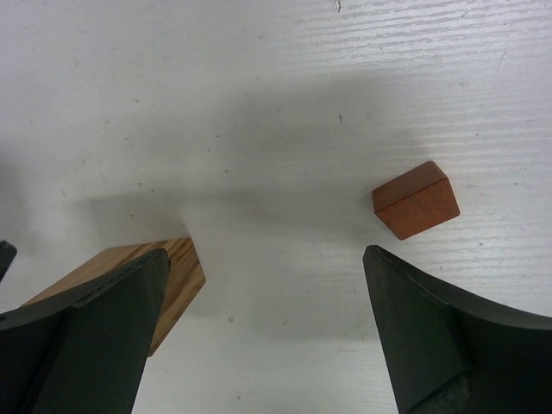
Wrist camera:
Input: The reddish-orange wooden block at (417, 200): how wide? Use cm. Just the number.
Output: 2.9
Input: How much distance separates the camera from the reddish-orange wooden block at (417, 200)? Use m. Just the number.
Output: 0.131
